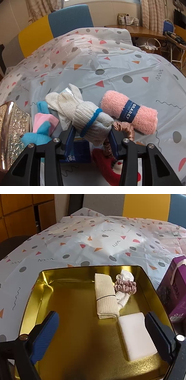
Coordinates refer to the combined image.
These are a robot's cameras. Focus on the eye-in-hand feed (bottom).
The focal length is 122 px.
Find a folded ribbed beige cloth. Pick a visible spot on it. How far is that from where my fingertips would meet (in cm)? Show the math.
Where the fingertips would meet: pixel (101, 309), depth ≈ 13.1 cm
Folded ribbed beige cloth: pixel (105, 298), depth ≈ 25.3 cm
Forward = object depth - fingertip depth = 25.3 - 13.1 = 12.2 cm
Right of the fingertips ≈ 0.9 cm
Down from the fingertips ≈ 0.8 cm
Total distance = √(forward² + right² + down²) = √(12.2² + 0.9² + 0.8²) = 12.3 cm
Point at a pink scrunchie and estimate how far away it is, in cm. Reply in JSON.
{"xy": [125, 287], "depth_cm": 27.8}
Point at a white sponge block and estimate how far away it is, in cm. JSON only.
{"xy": [136, 338], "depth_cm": 20.4}
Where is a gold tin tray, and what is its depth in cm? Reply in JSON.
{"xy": [33, 298], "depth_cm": 24.3}
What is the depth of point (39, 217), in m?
1.044
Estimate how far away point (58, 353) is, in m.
0.190
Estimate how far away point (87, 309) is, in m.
0.274
